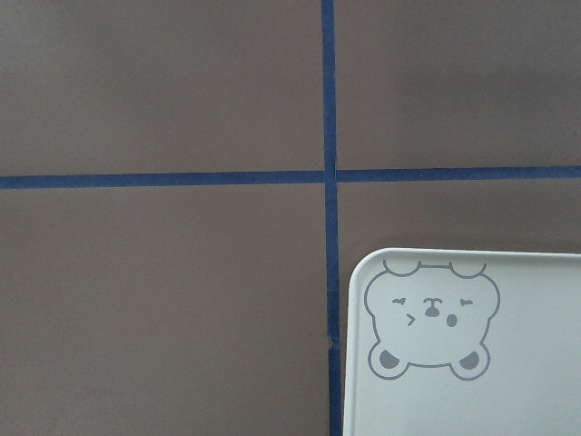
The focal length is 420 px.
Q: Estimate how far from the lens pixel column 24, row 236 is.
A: 33.3 cm
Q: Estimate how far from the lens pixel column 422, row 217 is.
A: 34.7 cm
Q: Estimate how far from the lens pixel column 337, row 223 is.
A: 34.4 cm
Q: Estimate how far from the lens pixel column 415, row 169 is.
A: 34.5 cm
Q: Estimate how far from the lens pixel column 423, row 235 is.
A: 34.7 cm
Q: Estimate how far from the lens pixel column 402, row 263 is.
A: 34.5 cm
